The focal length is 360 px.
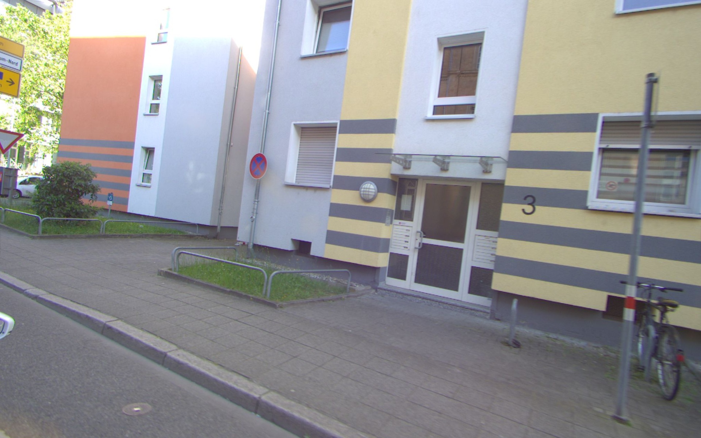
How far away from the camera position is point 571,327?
18.0 ft

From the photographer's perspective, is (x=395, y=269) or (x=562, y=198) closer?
(x=562, y=198)

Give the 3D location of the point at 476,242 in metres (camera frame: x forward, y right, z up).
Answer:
(6.52, 2.25, -0.23)

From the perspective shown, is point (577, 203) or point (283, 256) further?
point (283, 256)

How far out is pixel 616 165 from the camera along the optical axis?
558 centimetres

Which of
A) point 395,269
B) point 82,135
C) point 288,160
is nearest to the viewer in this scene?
point 395,269

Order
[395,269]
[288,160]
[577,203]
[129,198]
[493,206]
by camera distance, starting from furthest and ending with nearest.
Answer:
[129,198]
[288,160]
[395,269]
[493,206]
[577,203]

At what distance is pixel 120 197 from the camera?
15.1 m

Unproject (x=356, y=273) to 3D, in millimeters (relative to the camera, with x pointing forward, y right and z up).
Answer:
(7354, 89, -889)

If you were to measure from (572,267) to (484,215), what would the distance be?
1.61 m

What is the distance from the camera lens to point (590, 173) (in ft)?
17.5

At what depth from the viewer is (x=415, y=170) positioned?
6711 mm

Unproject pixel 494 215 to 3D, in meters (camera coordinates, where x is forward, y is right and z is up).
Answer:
(6.40, 2.54, 0.23)

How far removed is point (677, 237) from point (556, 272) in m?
1.50

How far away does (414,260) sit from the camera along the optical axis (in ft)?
23.2

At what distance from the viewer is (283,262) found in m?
8.31

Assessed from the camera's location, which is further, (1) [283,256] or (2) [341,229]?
(1) [283,256]

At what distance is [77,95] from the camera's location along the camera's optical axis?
16.5m

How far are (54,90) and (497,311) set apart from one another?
3715 cm

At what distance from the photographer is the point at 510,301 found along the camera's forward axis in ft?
19.4

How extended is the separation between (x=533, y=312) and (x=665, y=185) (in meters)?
2.58

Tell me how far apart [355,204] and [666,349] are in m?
5.04

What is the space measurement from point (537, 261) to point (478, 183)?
1672 millimetres
